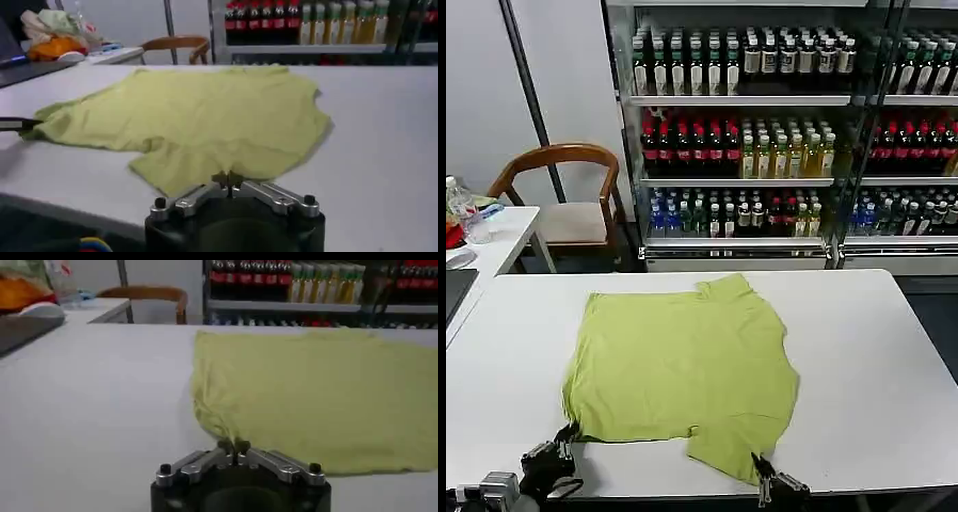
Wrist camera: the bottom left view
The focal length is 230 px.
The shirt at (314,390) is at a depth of 13.4 inches.
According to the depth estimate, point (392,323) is 58.0 inches from the camera.
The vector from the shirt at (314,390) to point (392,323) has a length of 61.6 inches.
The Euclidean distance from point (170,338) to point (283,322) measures 44.8 inches.
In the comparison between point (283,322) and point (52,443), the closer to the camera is point (52,443).
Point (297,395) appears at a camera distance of 12.9 inches.
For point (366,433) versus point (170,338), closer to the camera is point (366,433).
